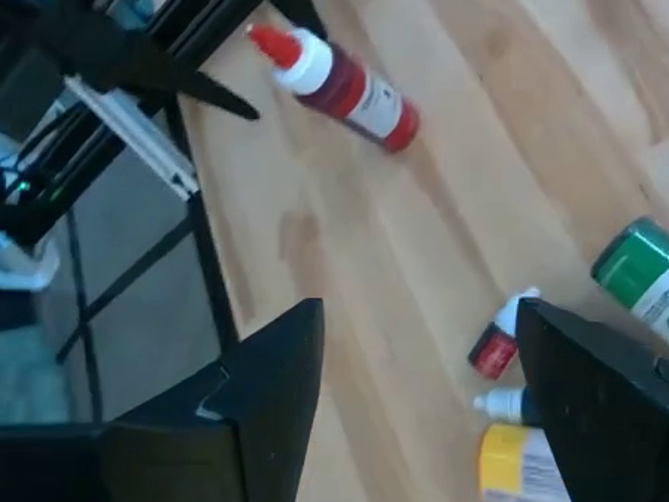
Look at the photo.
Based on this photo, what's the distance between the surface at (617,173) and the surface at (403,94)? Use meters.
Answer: About 0.139 meters.
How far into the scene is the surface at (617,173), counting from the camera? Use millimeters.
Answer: About 216 millimeters.
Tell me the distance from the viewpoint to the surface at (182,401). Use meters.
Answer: About 0.065 meters.
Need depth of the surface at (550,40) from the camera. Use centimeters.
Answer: About 24.6 centimeters.
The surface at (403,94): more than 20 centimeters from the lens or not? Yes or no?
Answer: Yes.
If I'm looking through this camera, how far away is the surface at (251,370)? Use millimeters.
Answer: About 73 millimeters.
